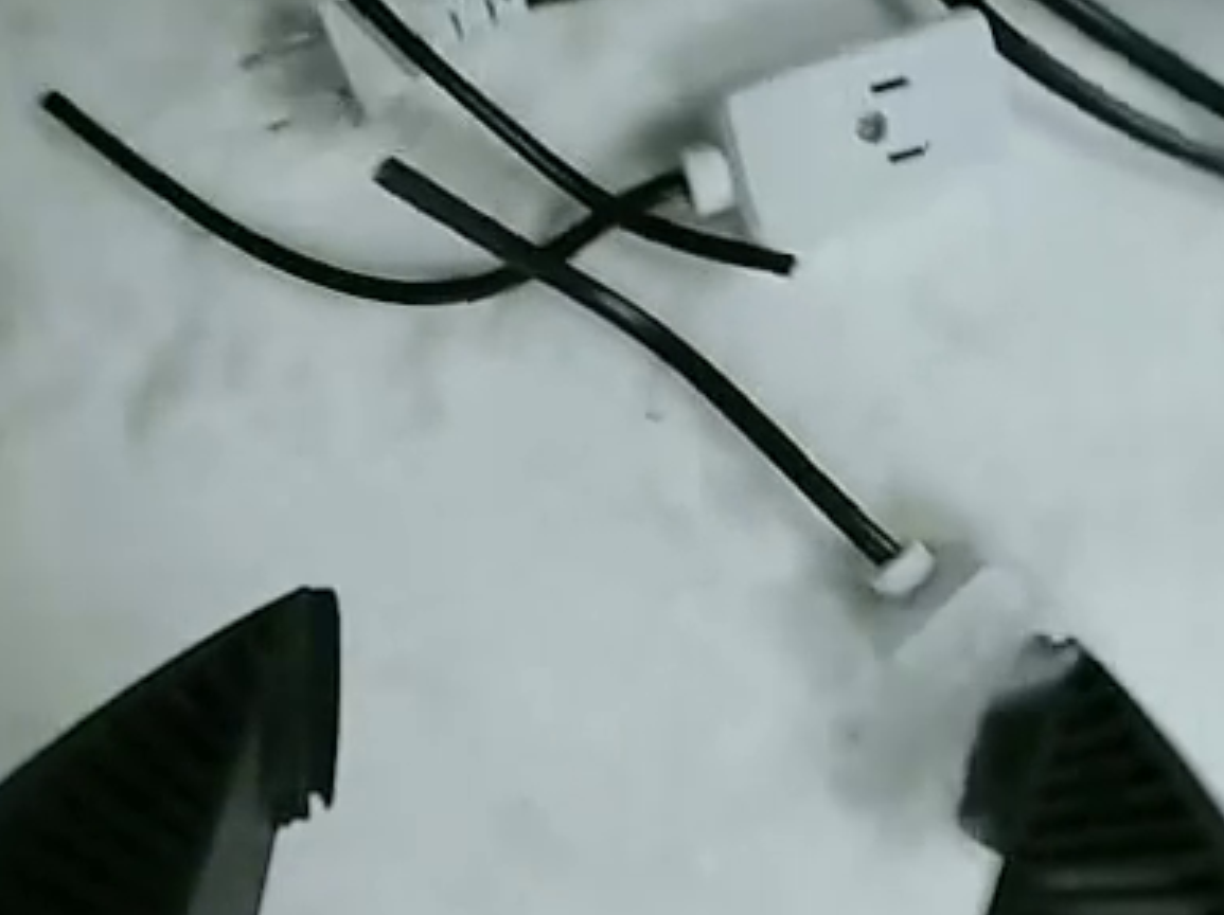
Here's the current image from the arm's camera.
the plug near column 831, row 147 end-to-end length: 2 inches
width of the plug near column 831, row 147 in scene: 1 inch
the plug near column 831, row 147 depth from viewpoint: 10 inches
